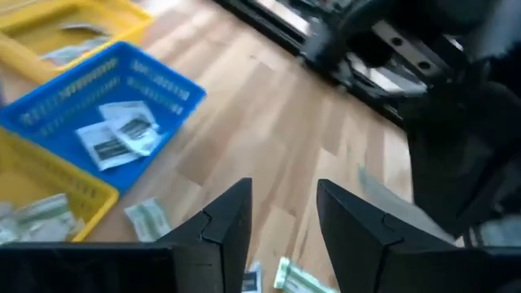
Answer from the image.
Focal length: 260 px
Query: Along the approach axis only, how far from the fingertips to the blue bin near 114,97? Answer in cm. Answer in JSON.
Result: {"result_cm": 21.8}
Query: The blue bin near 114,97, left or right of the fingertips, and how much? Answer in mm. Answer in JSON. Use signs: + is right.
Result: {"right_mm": -188}
